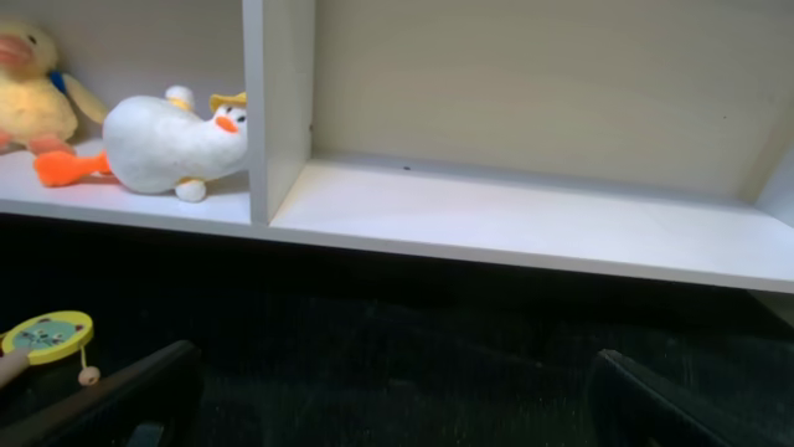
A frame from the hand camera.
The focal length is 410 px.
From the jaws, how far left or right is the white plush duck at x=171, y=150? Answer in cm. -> left: 17.2
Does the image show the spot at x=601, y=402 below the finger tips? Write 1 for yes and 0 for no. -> 1
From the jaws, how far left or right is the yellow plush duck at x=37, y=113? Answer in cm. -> left: 31.4
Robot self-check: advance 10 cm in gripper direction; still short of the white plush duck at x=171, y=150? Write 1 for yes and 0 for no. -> 1
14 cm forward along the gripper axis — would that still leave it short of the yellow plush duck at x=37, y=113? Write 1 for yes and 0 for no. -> 1
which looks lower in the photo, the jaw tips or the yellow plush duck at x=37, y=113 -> the jaw tips
